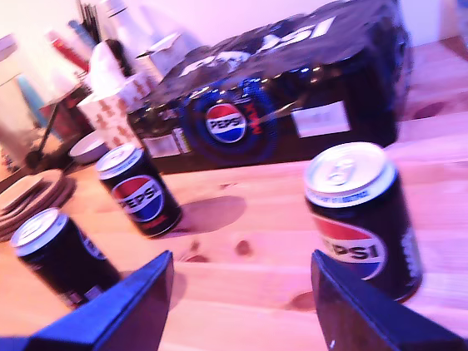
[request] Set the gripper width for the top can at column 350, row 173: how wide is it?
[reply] 5.6 centimetres
